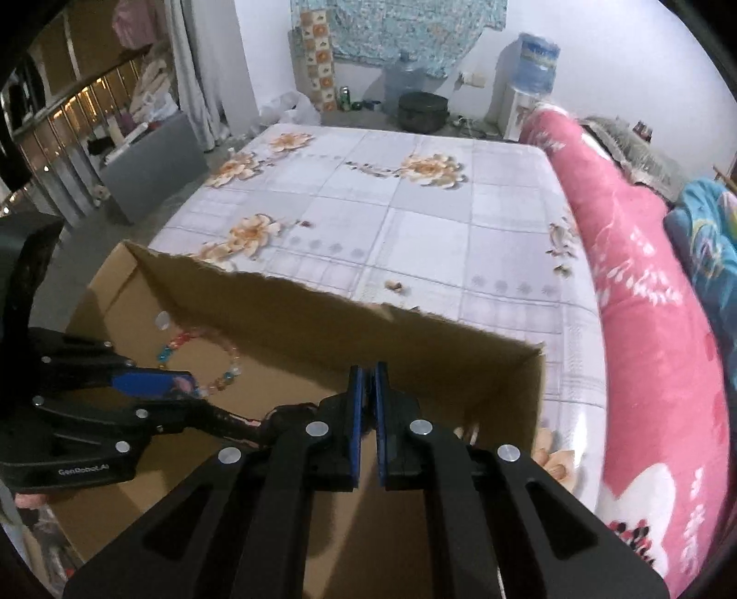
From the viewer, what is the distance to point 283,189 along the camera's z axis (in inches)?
14.38

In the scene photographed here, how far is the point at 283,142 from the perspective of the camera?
0.45 meters

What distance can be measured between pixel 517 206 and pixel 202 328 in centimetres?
39.1

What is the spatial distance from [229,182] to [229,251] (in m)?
0.17

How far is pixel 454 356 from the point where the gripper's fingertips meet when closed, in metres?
0.04

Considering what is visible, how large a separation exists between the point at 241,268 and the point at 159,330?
113mm

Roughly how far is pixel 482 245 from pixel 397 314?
0.686 feet

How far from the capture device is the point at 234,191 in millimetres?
370

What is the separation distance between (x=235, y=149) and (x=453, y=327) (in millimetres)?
1767

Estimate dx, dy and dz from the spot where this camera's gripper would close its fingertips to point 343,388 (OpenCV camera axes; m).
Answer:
(-0.018, 0.028, 0.083)

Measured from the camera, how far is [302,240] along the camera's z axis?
0.999 ft

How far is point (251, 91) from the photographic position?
1204 mm

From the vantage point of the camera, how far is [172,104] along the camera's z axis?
99.0 cm

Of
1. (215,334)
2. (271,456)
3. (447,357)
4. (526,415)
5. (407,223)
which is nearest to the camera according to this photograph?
(271,456)

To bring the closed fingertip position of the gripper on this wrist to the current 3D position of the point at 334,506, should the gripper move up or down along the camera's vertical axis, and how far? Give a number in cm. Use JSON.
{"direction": "down", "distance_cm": 10.8}

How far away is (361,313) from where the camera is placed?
134mm

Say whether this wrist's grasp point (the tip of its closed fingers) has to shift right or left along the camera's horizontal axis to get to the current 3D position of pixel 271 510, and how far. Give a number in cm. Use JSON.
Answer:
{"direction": "left", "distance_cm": 2.2}

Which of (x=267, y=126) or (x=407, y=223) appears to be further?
(x=267, y=126)

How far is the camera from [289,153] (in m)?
0.43

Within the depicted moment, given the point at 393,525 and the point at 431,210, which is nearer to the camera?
the point at 393,525

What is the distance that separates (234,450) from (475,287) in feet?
0.81

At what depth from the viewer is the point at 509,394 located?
125 millimetres

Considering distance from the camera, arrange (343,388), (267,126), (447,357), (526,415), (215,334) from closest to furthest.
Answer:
(526,415) < (447,357) < (343,388) < (215,334) < (267,126)

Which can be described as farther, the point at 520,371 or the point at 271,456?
the point at 520,371

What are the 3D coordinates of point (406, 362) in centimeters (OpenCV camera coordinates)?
(2.3, 3.4, 16.1)

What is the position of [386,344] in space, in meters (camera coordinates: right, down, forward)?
(0.011, 0.022, 0.151)

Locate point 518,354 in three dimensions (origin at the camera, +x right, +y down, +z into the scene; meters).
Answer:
(0.069, 0.022, 0.113)
